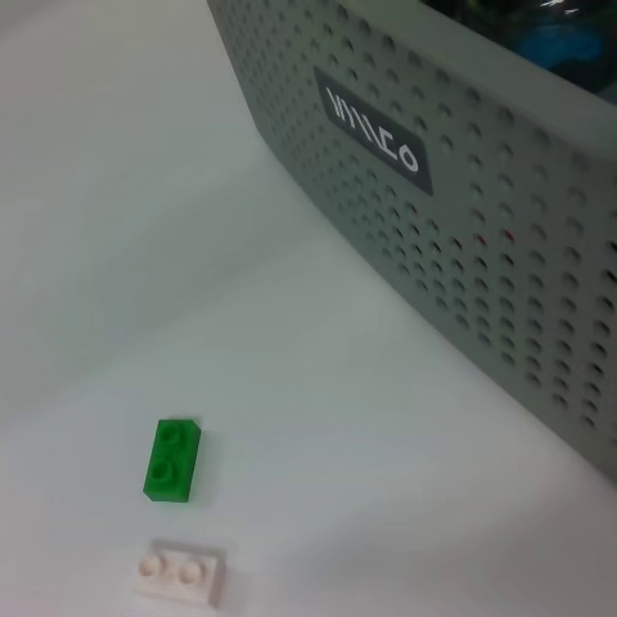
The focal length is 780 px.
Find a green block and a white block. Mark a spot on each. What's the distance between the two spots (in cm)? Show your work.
Green block: at (172, 459), depth ≈ 30.3 cm
White block: at (178, 575), depth ≈ 27.5 cm
Difference in the image plane ≈ 3.5 cm
Depth difference = 30.3 - 27.5 = 2.8 cm
Distance = √(difference in the image plane² + depth difference²) = √(3.5² + 2.8²) = 4.5 cm
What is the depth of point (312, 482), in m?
0.288
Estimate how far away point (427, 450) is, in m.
0.281
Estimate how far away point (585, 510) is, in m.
0.252
